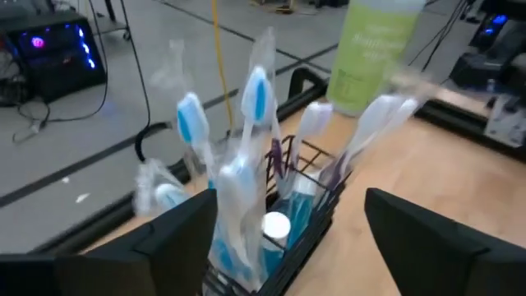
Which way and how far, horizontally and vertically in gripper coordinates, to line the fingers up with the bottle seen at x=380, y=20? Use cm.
15.2 cm to the right / 10.1 cm up
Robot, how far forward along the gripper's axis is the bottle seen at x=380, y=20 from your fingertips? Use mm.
around 316 mm
